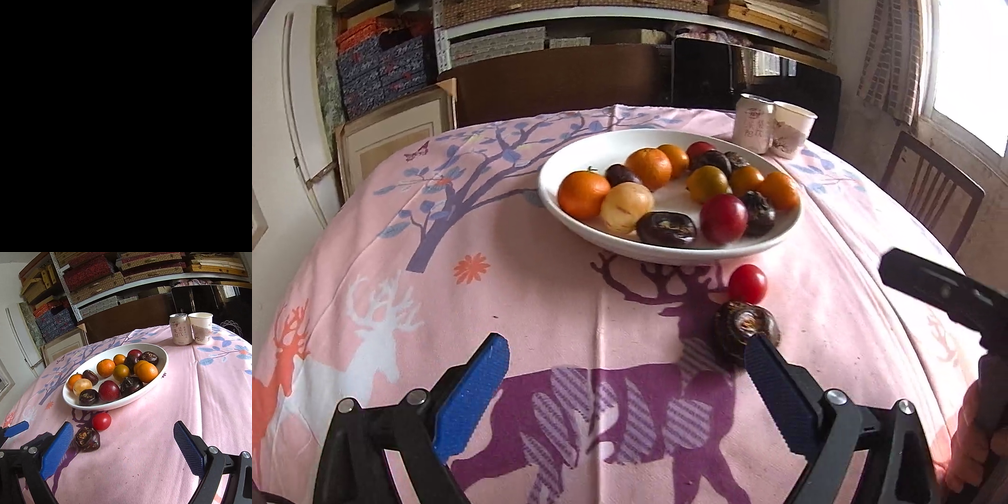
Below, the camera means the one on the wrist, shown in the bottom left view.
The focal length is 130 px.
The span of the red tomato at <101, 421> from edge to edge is 1.3 in.
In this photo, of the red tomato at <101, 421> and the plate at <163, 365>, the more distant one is the plate.
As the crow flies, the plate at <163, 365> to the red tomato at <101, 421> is 6.1 in.
